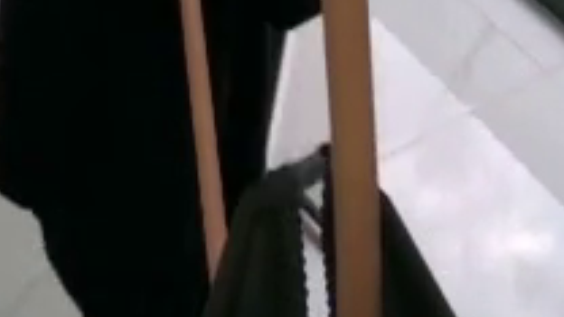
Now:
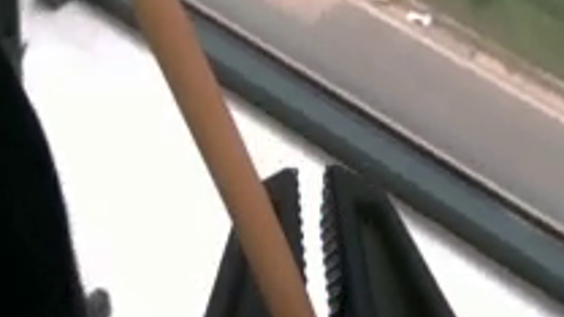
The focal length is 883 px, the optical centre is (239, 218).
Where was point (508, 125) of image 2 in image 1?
out of view
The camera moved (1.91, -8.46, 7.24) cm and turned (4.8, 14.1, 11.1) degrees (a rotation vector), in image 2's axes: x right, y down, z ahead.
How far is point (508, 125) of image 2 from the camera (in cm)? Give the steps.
In image 1: out of view, so can't triangulate
Depth by eye ~ 149.5 cm
